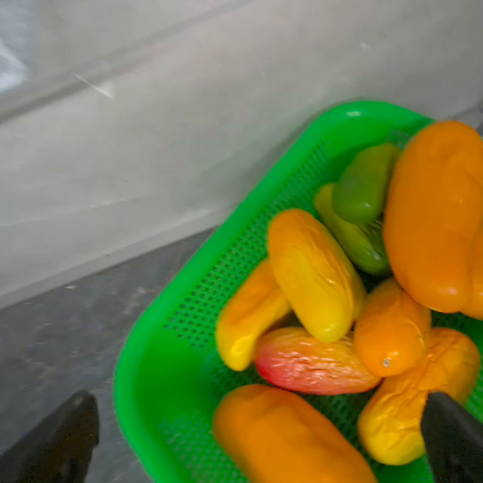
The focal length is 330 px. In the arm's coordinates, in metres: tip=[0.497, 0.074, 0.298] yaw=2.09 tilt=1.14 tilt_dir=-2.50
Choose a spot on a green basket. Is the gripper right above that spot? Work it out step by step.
Green basket: at (141, 356)
Going straight down, the gripper lands at: (333, 461)
Error right in the picture: about -0.157 m
Error up in the picture: about 0.070 m
Picture right, in the arm's axes = (cos(yaw), sin(yaw)) = (cos(2.09), sin(2.09)) = (-0.496, 0.868)
Picture up, in the arm's axes = (-sin(yaw), cos(yaw)) = (-0.868, -0.496)
Move = error right * picture right + error up * picture up = -0.157 * (-0.496, 0.868) + 0.070 * (-0.868, -0.496) = (0.017, -0.171) m
New position = tip + move = (0.497, 0.074) + (0.017, -0.171) = (0.514, -0.097) m
Distance to move = sqrt(0.017^2 + (-0.171)^2) = 0.172 m
Lined up (within 0.02 m)? 0.172 >= 0.02, so no
